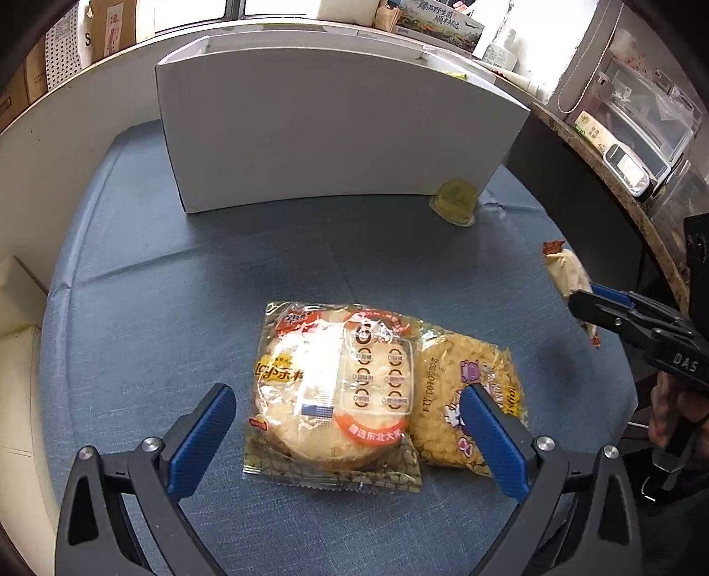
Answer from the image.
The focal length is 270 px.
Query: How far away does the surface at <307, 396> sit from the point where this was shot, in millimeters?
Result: ~110 mm
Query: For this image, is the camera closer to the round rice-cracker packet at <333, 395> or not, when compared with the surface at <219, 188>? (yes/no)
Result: yes
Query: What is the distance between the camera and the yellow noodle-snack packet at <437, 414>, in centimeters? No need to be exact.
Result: ~13 cm
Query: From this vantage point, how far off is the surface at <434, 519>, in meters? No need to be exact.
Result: ~0.11 m
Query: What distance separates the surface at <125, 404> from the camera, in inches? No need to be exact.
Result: ~4 in
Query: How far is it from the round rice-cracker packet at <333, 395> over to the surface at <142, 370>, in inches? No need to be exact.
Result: ~4 in
